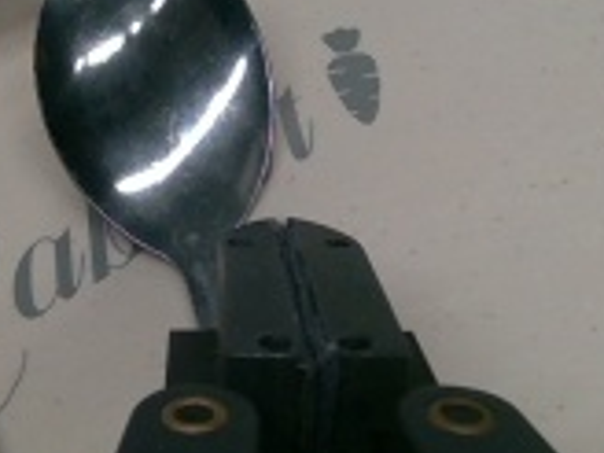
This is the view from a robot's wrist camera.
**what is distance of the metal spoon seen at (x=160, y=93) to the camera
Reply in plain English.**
Its depth is about 4.6 in.

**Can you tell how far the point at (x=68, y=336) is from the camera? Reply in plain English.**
Looks like 4.5 in.

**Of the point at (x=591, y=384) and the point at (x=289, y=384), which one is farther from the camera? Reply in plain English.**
The point at (x=591, y=384).

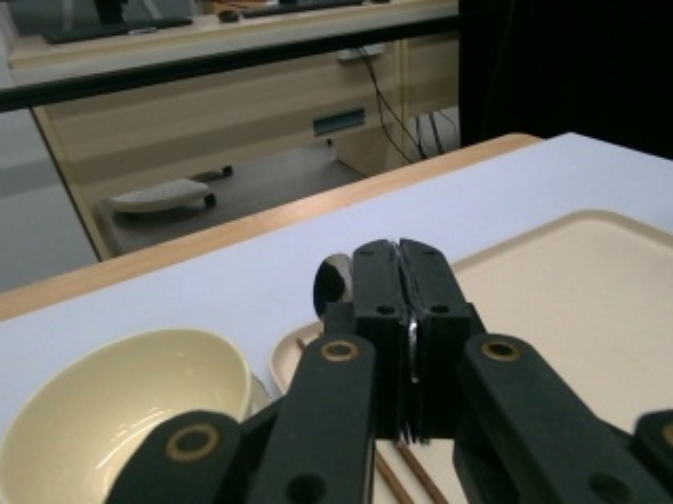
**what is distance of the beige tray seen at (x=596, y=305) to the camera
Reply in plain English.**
Its depth is about 13.9 in.

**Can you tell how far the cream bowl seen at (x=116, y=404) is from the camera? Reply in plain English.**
Looks like 10.8 in.

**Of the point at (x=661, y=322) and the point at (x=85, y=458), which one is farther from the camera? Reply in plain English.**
The point at (x=661, y=322).

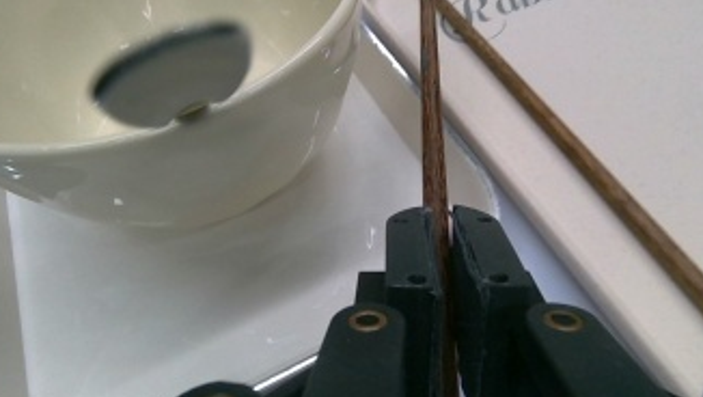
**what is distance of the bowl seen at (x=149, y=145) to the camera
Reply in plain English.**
Its depth is about 3.7 in.

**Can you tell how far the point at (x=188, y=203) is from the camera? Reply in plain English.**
Looks like 4.6 in.

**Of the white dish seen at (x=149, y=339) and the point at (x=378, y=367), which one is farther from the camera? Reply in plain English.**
The white dish seen at (x=149, y=339).

